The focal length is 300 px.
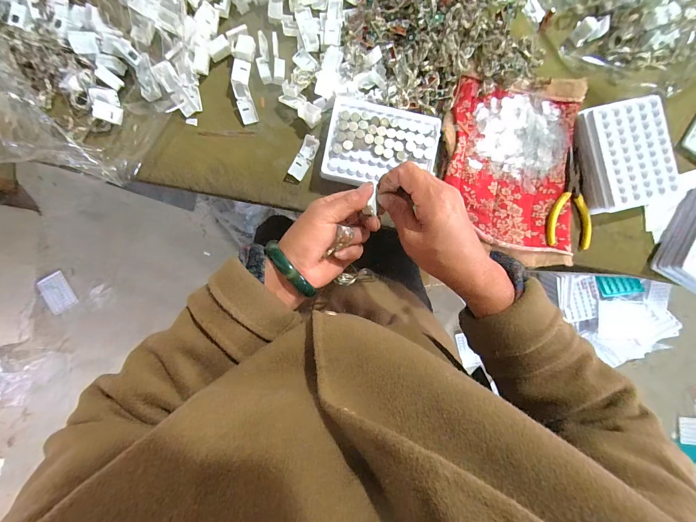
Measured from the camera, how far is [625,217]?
1.279ft

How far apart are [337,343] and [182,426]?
0.366ft

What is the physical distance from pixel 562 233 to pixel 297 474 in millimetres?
394

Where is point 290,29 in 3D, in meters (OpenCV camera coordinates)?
(-0.071, -0.284, 0.364)

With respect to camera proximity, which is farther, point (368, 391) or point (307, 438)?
point (368, 391)

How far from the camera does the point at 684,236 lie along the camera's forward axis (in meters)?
0.365

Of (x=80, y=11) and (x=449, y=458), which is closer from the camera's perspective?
(x=449, y=458)

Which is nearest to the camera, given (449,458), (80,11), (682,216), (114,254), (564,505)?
(564,505)

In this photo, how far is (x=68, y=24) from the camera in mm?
330

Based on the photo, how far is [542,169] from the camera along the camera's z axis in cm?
37.2

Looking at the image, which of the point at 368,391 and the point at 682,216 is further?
the point at 682,216

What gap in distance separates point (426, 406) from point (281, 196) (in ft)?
0.945

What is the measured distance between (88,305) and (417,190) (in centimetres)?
125.3

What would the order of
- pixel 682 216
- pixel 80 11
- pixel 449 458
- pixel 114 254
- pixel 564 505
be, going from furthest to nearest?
pixel 114 254 > pixel 682 216 > pixel 80 11 > pixel 449 458 > pixel 564 505

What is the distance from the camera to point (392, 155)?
1.158 feet

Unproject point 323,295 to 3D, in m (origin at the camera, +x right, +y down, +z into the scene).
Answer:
(-0.033, 0.046, 0.399)

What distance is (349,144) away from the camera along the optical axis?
349 millimetres

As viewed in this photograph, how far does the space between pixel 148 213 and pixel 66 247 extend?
0.281m

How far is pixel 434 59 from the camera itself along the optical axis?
362 mm

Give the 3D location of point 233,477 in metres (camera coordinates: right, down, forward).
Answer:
(-0.060, 0.114, 0.157)

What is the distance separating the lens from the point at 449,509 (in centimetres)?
11.4

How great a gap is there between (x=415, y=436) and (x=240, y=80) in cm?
40.6

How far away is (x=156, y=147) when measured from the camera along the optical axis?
36.7 cm
